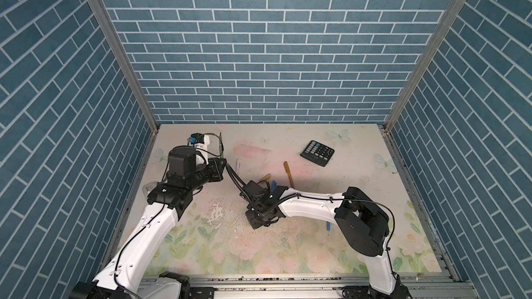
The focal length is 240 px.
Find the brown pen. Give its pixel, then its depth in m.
(286, 167), 1.072 m
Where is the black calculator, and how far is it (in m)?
(319, 153), 1.102 m
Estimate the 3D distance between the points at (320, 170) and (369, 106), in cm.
42.2
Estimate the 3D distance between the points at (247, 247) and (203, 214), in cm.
21.1
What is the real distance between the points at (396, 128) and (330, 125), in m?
0.322
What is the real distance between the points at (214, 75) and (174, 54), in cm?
17.4
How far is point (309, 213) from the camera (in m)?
0.599
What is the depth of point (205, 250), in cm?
85.2
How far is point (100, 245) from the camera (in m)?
0.858
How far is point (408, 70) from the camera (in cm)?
103.2
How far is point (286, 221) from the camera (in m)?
0.920
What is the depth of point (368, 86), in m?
1.098
